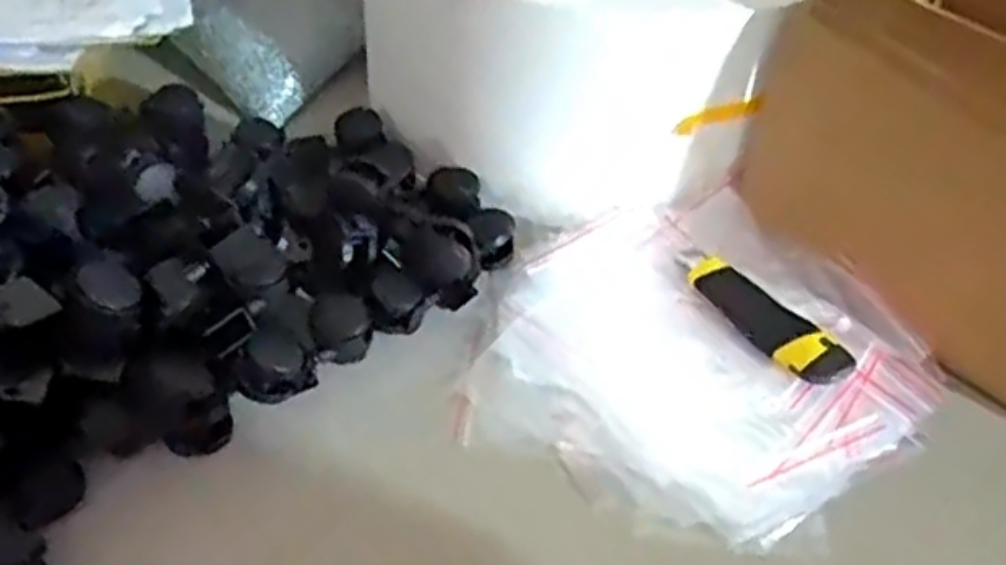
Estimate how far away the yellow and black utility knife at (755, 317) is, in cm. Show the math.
Opposite edges: (677, 258), (845, 376)
Real span parallel to the image plane ≈ 15.2 cm
Apparent span = √((845 − 677)² + (376 − 258)²) = 205 px
Focal length ≈ 980 px
Distance = focal length × real span ÷ apparent span = 980 × 15.2 ÷ 205 = 72.7 cm
